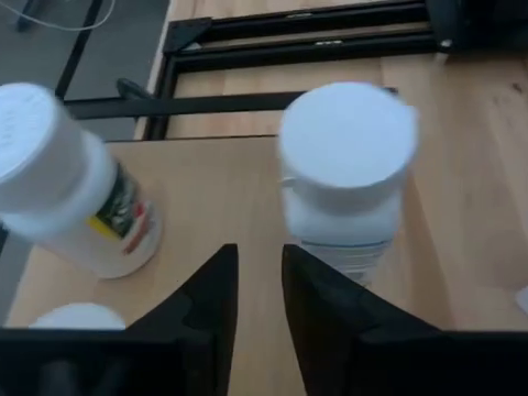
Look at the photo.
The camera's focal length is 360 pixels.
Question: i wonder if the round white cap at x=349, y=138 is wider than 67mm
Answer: no

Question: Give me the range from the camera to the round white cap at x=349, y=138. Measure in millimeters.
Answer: approximately 100mm

